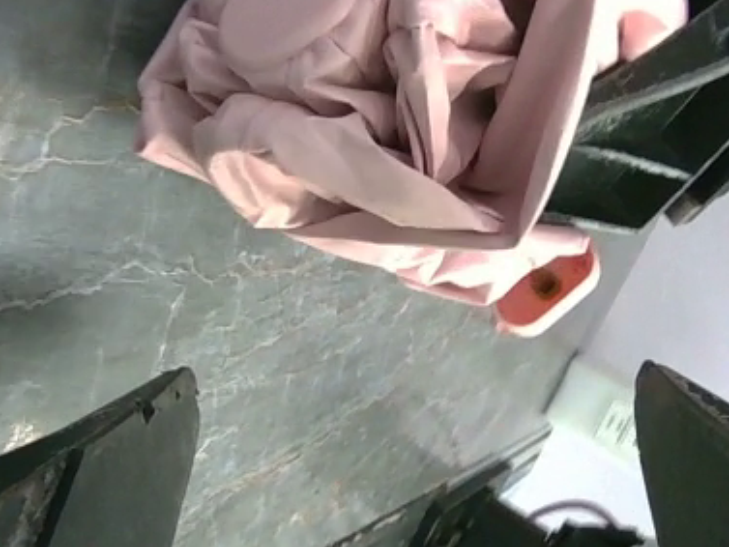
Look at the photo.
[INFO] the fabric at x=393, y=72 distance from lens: 4.7 in
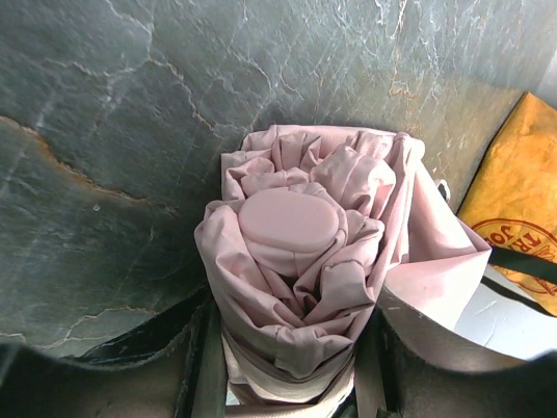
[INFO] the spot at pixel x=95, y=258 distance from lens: 3.9 in
